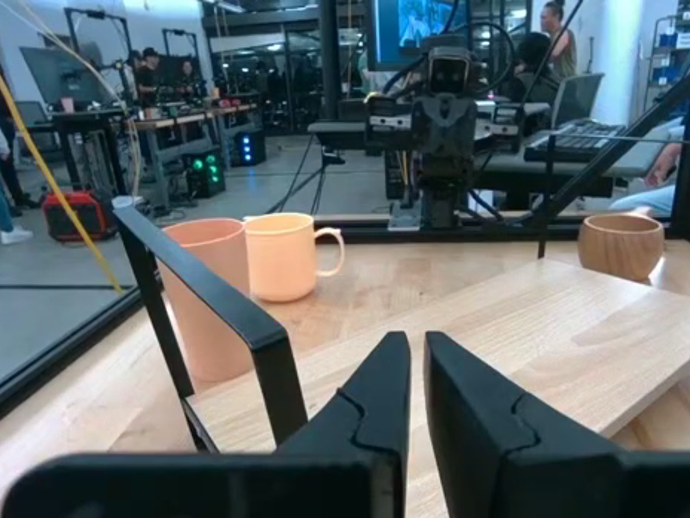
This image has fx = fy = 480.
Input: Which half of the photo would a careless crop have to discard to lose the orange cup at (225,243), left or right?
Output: left
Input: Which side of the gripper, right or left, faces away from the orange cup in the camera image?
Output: right
